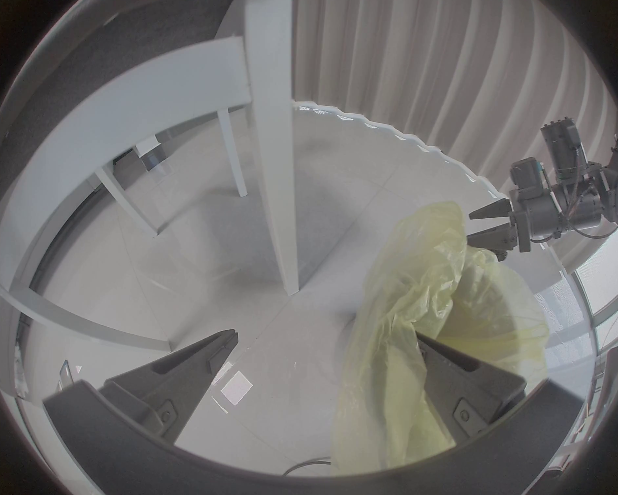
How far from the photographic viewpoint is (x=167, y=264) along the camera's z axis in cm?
39.8

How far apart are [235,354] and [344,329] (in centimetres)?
23.9

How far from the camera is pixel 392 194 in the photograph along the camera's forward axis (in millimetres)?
582

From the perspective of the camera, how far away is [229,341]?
8.1cm

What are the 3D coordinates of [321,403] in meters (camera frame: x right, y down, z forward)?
(0.023, 0.303, 0.256)

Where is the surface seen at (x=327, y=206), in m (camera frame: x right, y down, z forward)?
(0.058, -0.130, 0.530)

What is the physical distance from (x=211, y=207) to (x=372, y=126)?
1176 mm

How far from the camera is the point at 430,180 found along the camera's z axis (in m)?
0.67

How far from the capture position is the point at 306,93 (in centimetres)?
112.7

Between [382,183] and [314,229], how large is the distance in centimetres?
37.3

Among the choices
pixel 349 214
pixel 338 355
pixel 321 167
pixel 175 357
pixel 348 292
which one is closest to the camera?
pixel 175 357

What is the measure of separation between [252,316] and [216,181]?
537 mm

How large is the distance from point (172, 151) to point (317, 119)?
3.200 feet

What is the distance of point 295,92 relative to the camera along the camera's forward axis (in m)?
1.13

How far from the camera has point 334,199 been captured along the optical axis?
0.55 metres

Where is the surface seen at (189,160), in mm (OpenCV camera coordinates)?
(-604, -438, 691)

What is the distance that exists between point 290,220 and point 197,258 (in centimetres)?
37.7

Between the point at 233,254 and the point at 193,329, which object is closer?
the point at 193,329

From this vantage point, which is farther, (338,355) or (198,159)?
(198,159)

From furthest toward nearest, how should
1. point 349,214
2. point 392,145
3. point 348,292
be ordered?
point 392,145
point 349,214
point 348,292

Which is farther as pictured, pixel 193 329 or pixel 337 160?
pixel 337 160

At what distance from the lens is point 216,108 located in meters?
0.07

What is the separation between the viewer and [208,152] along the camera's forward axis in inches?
28.72
